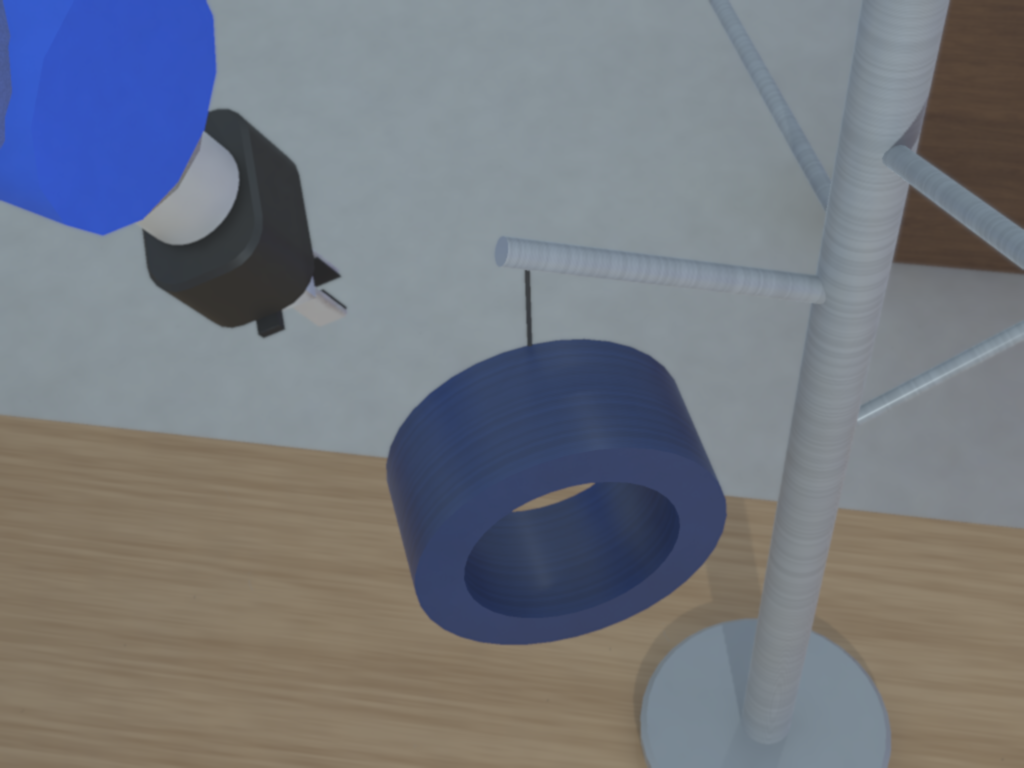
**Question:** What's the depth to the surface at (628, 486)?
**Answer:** 56.8 cm

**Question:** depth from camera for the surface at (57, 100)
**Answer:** 52.3 cm

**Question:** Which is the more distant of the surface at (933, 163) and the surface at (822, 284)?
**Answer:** the surface at (933, 163)

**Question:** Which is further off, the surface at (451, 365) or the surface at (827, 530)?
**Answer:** the surface at (451, 365)

